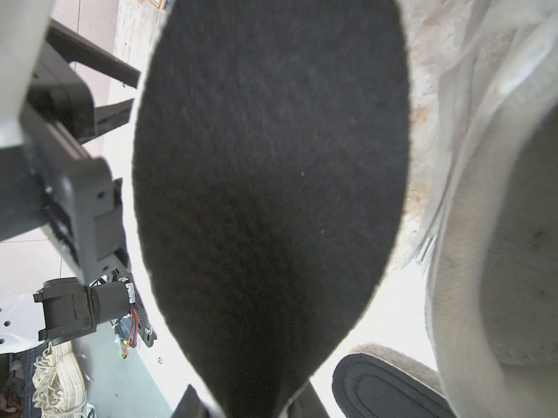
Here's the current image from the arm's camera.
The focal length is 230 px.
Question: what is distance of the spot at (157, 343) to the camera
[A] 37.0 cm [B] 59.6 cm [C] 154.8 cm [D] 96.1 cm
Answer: [A]

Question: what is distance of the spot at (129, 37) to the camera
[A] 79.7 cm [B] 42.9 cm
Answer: [B]

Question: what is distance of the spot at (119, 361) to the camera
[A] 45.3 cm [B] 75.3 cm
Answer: [A]

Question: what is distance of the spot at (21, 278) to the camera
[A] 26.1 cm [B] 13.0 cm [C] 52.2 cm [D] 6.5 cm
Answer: [C]

